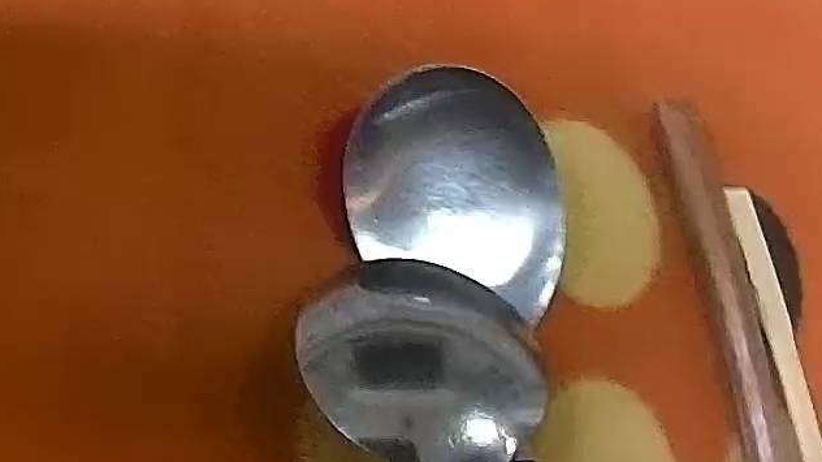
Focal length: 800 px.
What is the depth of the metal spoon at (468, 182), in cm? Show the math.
True size ≈ 4.1 cm
Endpoints: (347, 137), (564, 219)
Size in pixels = √((564 − 347)² + (219 − 137)²) = 232 px
Distance = focal length × true size ÷ size in pixels = 800 × 4.1 ÷ 232 = 14.1 cm
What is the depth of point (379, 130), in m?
0.137
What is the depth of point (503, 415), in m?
0.121
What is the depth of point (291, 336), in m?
0.133
